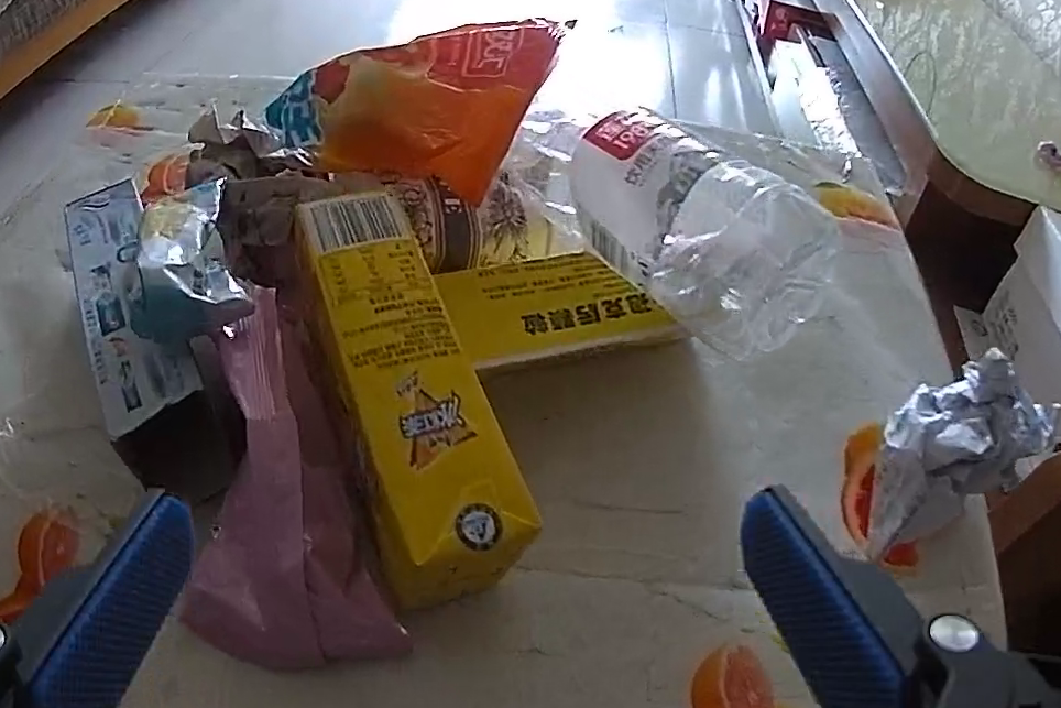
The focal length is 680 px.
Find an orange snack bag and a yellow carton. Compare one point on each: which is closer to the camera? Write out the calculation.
Orange snack bag: pixel (439, 106), depth ≈ 23.5 cm
Yellow carton: pixel (451, 503), depth ≈ 16.7 cm
Compare the depths: 16.7 < 23.5
Closer: yellow carton
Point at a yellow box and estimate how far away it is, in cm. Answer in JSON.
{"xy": [549, 309], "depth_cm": 23.4}
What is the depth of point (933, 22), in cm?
75.0
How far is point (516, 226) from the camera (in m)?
0.28
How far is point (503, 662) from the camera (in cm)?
18.9
